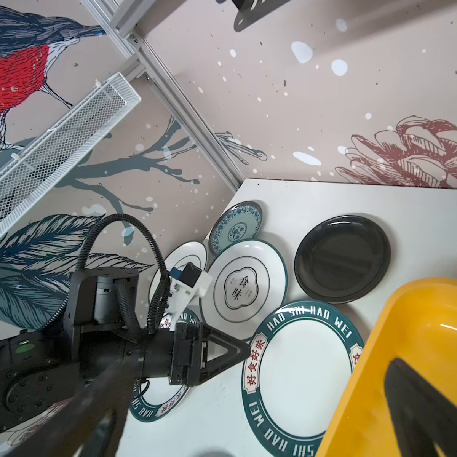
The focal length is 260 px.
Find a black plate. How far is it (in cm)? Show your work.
Pixel: (342, 253)
Edge pixels: (299, 284), (385, 233)
Size in pixels = √((385 - 299)² + (284 - 233)²) = 100 px
True size ≈ 15.0 cm
Depth = focal length · true size / size in pixels = 260 · 15.0 / 100 = 39.0 cm
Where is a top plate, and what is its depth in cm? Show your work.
Pixel: (238, 222)
Edge pixels: (209, 238), (262, 212)
Size in pixels = √((262 - 209)² + (238 - 212)²) = 59 px
True size ≈ 14.7 cm
Depth = focal length · true size / size in pixels = 260 · 14.7 / 59 = 64.8 cm
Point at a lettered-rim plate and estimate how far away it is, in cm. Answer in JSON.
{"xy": [282, 443], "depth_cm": 31.5}
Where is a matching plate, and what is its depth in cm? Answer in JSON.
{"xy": [307, 345], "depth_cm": 37.0}
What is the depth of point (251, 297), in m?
0.474
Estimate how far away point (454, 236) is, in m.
0.350
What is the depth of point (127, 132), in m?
0.573
